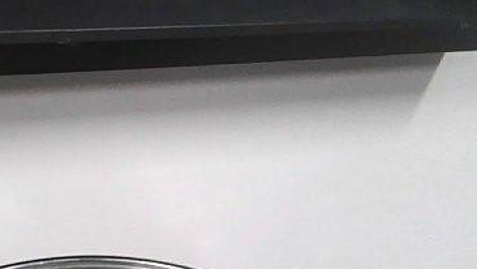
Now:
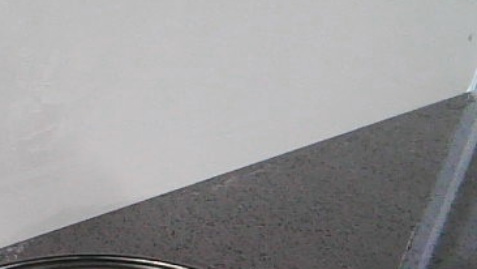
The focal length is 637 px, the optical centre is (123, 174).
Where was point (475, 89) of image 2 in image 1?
out of view
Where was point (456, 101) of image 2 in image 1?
out of view
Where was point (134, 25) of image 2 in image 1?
[363, 234]
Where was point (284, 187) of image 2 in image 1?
out of view
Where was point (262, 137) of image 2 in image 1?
out of view
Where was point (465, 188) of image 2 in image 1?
out of view
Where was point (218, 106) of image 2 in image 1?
out of view
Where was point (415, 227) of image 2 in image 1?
out of view
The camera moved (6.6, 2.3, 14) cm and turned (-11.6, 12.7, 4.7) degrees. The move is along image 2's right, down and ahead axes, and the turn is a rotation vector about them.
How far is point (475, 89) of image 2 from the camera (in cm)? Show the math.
Same point in image 1: out of view, so can't triangulate
Depth by eye ≈ 67.1 cm
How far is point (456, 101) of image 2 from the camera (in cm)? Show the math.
Same point in image 1: out of view, so can't triangulate
Depth by eye ≈ 64.7 cm
